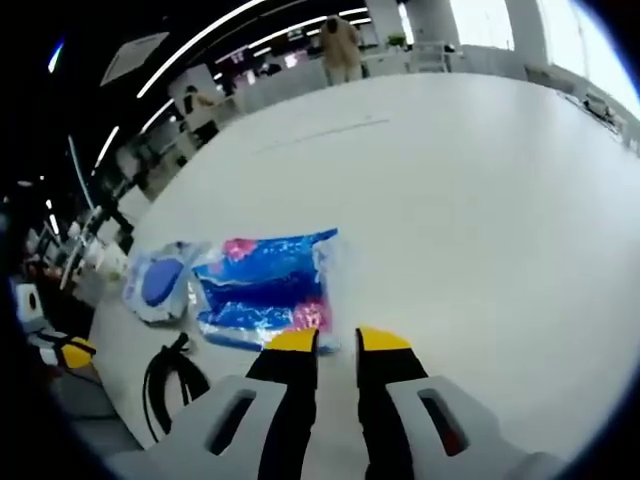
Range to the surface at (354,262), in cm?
About 16.9 cm
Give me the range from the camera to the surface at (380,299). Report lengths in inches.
About 5.6 in
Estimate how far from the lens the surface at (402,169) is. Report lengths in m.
About 0.230 m
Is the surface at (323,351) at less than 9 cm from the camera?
Nope
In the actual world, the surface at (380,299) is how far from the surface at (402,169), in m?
About 0.158 m
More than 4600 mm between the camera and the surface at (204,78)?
Nope
